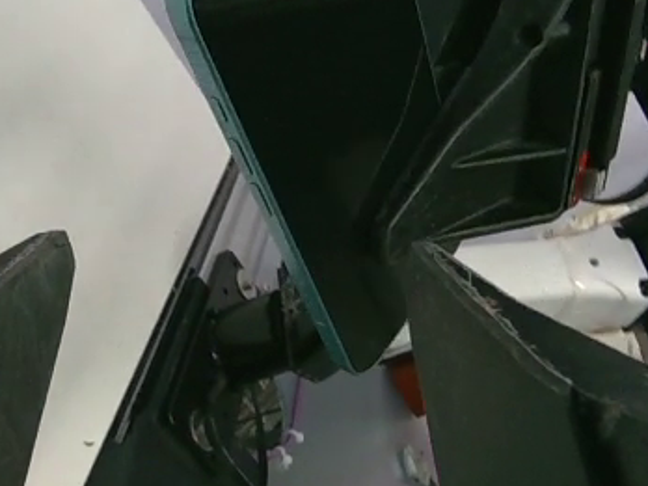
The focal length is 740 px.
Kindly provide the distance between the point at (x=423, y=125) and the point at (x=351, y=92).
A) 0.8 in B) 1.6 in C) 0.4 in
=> B
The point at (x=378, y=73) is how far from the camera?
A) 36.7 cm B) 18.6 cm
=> B
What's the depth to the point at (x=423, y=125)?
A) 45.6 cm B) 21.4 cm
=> B
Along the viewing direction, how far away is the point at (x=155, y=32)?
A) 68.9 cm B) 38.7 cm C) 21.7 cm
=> A
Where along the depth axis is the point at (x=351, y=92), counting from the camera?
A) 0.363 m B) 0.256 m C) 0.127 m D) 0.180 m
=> D
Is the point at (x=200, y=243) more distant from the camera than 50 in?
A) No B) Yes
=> A
